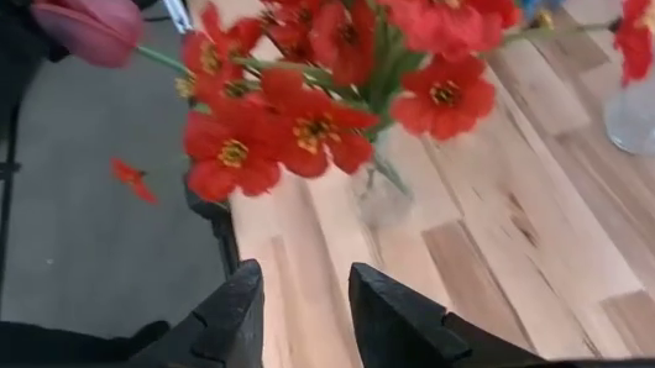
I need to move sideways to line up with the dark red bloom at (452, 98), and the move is 2.3 inches to the right.
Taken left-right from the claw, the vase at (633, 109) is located 10.8 inches to the right.
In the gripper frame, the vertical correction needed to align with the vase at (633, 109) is 0.7 inches up.
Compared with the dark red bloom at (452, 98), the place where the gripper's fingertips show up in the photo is lower.
